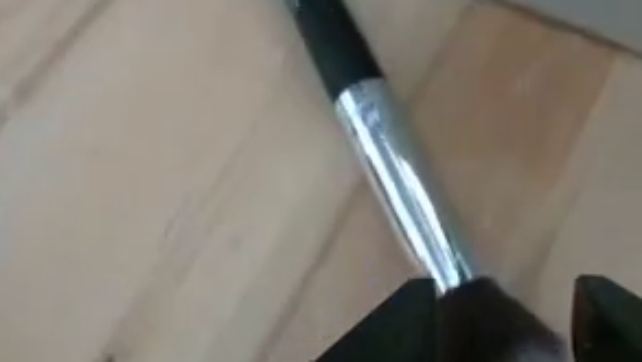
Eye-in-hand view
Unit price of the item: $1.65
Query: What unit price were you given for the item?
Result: $1.65
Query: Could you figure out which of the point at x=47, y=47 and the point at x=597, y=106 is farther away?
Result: The point at x=47, y=47 is the farther one.
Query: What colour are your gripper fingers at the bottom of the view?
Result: Your gripper fingers are black.
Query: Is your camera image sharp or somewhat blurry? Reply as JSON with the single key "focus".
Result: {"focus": "somewhat blurry"}
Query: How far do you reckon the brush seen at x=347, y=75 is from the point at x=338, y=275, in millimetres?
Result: They're about 41 mm apart.
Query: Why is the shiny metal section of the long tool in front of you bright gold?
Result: The shiny metal section is silver, not gold.
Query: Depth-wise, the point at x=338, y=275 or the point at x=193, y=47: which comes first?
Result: Closer: the point at x=338, y=275
